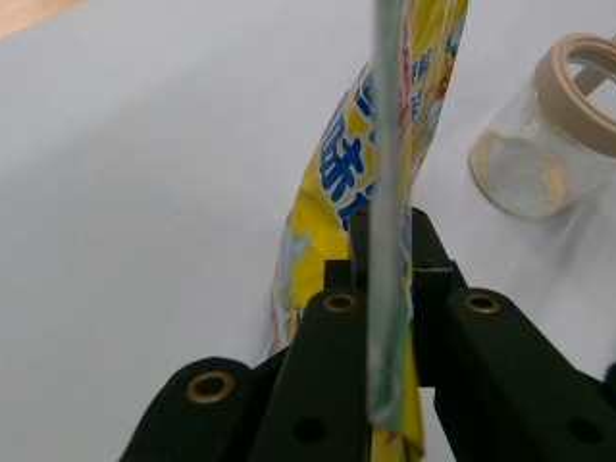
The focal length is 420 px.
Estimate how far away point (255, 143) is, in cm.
26.8
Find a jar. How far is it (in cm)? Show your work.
Location: (557, 141)
Endpoints: (523, 87), (610, 174)
Apparent size = √((610 - 523)² + (174 - 87)²) = 123 px
Actual size ≈ 7.2 cm
Distance from the camera = focal length × actual size / apparent size = 420 × 7.2 / 123 = 24.6 cm
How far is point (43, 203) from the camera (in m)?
0.22
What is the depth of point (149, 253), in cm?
22.2
